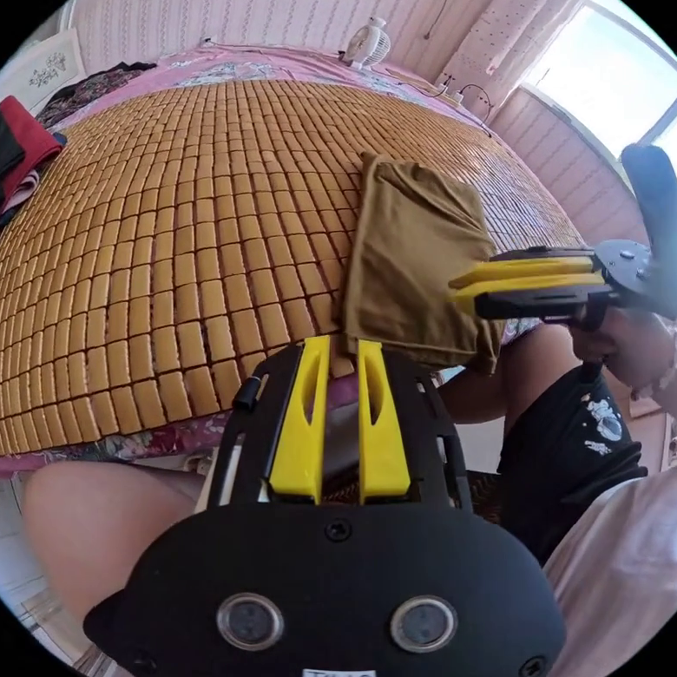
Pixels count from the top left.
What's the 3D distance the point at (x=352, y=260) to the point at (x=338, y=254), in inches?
1.0
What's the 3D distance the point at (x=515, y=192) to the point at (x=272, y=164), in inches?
35.5
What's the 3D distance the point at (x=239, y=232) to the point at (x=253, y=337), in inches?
6.3
